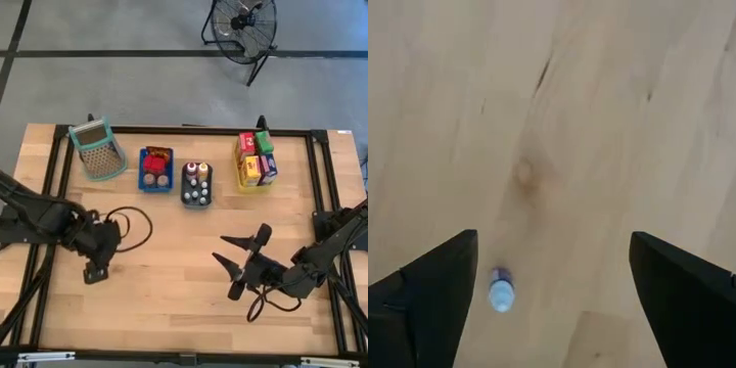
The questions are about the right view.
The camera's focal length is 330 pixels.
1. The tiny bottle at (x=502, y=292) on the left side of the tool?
Yes
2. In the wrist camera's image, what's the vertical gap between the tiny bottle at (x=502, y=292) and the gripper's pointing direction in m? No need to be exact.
Down by 0.10 metres
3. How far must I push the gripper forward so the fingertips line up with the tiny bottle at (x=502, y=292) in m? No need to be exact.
0.11 metres
